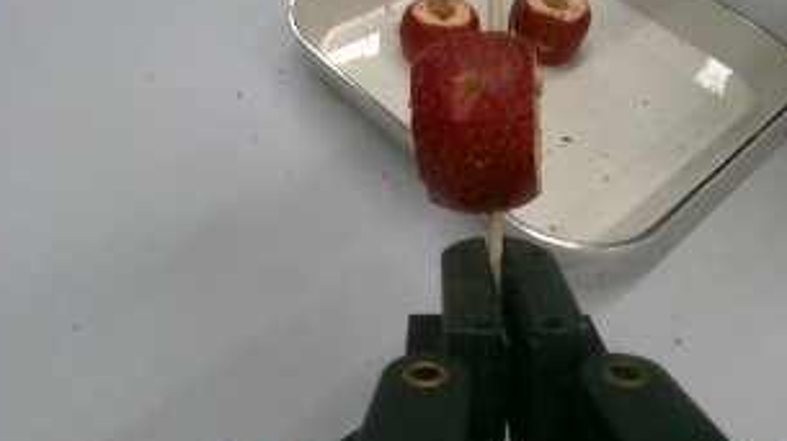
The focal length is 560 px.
Prompt: Tell me the width of the cored red fruit near (476, 122) in the real world.
Response: approx. 1.8 cm

Prompt: Give the true size of the cored red fruit near (476, 122) along its longest axis.
Response: approx. 2.5 cm

